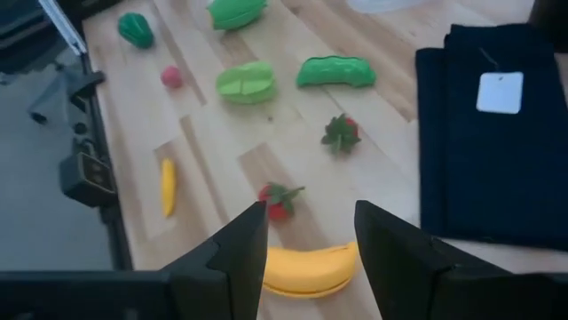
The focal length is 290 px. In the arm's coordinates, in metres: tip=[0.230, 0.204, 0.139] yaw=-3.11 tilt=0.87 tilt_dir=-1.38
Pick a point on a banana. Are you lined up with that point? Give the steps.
Banana: at (306, 268)
Where the gripper would land if it went straight down: (332, 265)
Error right in the picture ≈ -0.020 m
Error up in the picture ≈ -0.002 m
Picture right, in the arm's axes = (cos(yaw), sin(yaw)) = (cos(-3.11), sin(-3.11)) = (-1.000, -0.032)
Picture up, in the arm's axes = (-sin(yaw), cos(yaw)) = (0.032, -1.000)
Move = error right × picture right + error up × picture up = -0.020 × (-1.000, -0.032) + (-0.002) × (0.032, -1.000) = (0.020, 0.003) m
New position = tip + move = (0.230, 0.204) + (0.020, 0.003) = (0.250, 0.207) m
Length of the move = √(0.020² + 0.003²) = 0.02022 m
Lined up (within 0.02 m)? 0.02022 ≥ 0.02, so no
